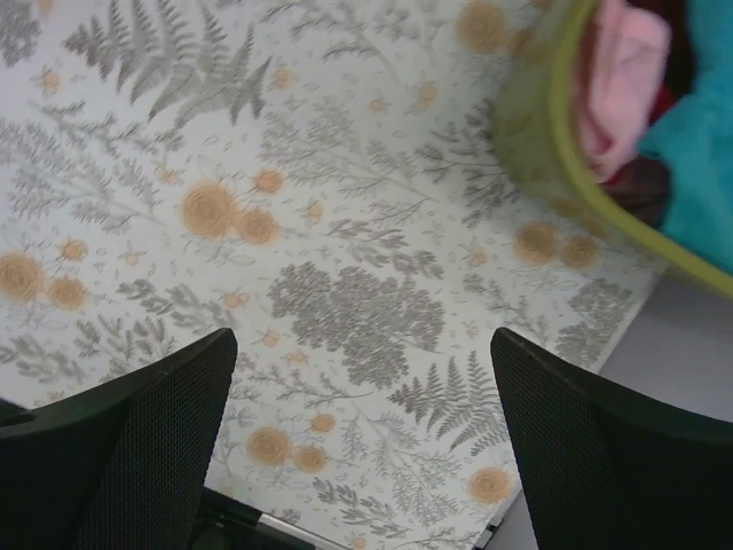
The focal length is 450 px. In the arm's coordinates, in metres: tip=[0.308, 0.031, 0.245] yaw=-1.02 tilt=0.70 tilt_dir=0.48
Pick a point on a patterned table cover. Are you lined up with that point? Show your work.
Patterned table cover: pixel (273, 171)
Spot straight below the gripper: (351, 252)
Gap right in the picture ≈ -0.063 m
Gap up in the picture ≈ 0.067 m
Picture right, in the arm's axes = (cos(yaw), sin(yaw)) = (cos(-1.02), sin(-1.02)) = (0.523, -0.852)
Picture up, in the arm's axes = (-sin(yaw), cos(yaw)) = (0.852, 0.523)
Move = gap right * picture right + gap up * picture up = -0.063 * (0.523, -0.852) + 0.067 * (0.852, 0.523) = (0.024, 0.089) m
Target = tip + move = (0.308, 0.031) + (0.024, 0.089) = (0.332, 0.120) m
Length of the move = sqrt(0.024^2 + 0.089^2) = 0.092 m
Lined up (within 0.02 m)? 0.092 >= 0.02, so no
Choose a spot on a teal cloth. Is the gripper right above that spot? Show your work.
Teal cloth: pixel (691, 138)
Spot straight below the gripper: (351, 252)
Gap right in the picture ≈ 0.173 m
Gap up in the picture ≈ 0.076 m
Picture right, in the arm's axes = (cos(yaw), sin(yaw)) = (cos(-1.02), sin(-1.02)) = (0.523, -0.852)
Picture up, in the arm's axes = (-sin(yaw), cos(yaw)) = (0.852, 0.523)
Move = gap right * picture right + gap up * picture up = 0.173 * (0.523, -0.852) + 0.076 * (0.852, 0.523) = (0.155, -0.108) m
Target = tip + move = (0.308, 0.031) + (0.155, -0.108) = (0.463, -0.077) m
Length of the move = sqrt(0.155^2 + (-0.108)^2) = 0.189 m
Lined up (within 0.02 m)? 0.189 >= 0.02, so no
